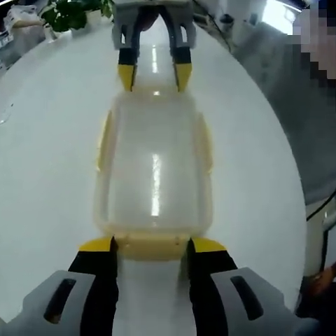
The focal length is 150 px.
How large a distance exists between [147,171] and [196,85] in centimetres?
17.0

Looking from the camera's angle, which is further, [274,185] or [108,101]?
[108,101]

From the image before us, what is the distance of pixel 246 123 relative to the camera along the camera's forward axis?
0.630 feet

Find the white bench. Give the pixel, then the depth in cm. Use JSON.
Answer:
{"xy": [27, 175], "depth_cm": 12.9}

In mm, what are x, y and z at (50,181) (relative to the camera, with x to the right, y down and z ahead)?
(-134, 16, 131)

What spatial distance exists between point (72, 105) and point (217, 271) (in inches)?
10.16

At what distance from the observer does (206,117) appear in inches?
7.32

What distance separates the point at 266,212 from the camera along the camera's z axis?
14.2 centimetres

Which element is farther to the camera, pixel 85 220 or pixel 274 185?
pixel 274 185

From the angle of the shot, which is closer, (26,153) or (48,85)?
(26,153)

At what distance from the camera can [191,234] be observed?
12.5 cm

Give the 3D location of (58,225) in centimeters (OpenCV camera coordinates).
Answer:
(-11.1, 6.0, 11.4)

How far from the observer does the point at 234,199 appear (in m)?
0.145

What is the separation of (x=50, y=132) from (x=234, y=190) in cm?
24.7

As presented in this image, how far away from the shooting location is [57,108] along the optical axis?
0.176 meters

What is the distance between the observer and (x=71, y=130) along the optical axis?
16.0 cm

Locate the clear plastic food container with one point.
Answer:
(153, 171)

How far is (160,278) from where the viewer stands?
10.8cm
